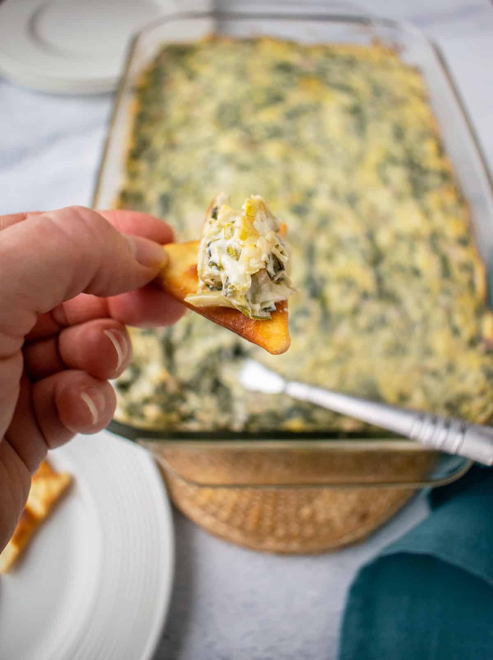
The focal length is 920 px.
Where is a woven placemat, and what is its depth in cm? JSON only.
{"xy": [291, 503], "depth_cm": 54.3}
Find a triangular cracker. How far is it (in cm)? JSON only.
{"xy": [222, 316], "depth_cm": 37.7}
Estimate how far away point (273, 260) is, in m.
0.373
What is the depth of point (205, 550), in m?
0.561
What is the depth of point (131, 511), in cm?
52.9
